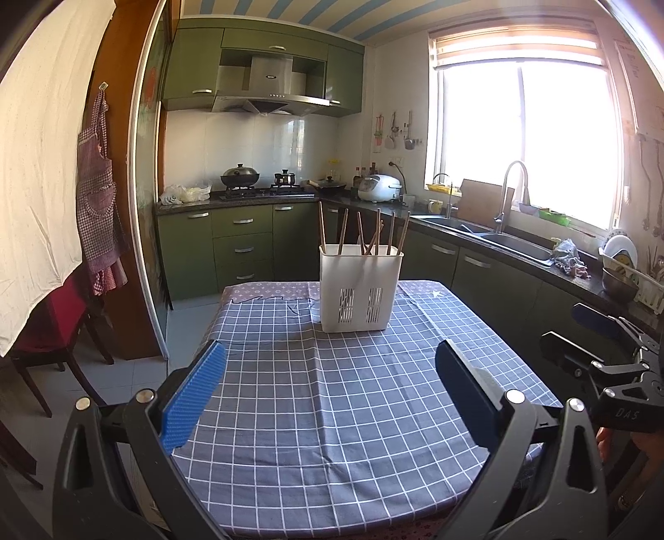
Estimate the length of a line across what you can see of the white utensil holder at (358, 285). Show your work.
Physical span: about 13.9 cm
Edge pixels: (320, 288), (396, 287)
Span in the image = sqrt((396 - 320)^2 + (288 - 287)^2) = 76 px
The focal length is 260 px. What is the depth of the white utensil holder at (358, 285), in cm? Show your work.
Distance = focal length * physical span / span in the image = 260 * 13.9 / 76 = 47.6 cm
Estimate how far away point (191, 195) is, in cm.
168.6
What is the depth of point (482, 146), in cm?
135.4
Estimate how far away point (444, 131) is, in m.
1.593
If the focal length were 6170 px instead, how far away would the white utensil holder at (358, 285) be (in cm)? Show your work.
Distance = focal length * physical span / span in the image = 6170 * 13.9 / 76 = 1128.5 cm
